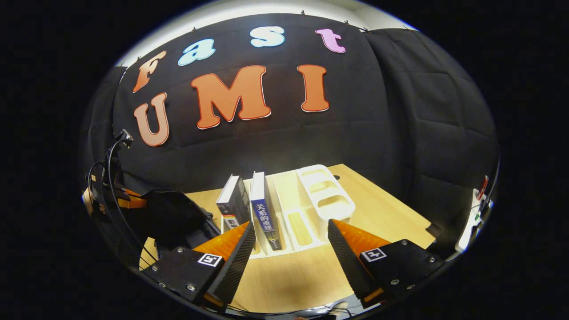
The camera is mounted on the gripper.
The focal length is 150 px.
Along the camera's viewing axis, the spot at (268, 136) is 74 centimetres out.
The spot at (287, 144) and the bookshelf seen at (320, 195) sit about 46 centimetres from each other.
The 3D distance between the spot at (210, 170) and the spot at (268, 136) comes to 40 centimetres.
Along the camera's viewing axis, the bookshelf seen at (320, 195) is 40 centimetres out.
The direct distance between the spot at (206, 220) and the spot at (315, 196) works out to 46 centimetres.
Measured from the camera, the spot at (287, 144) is 79 centimetres away.
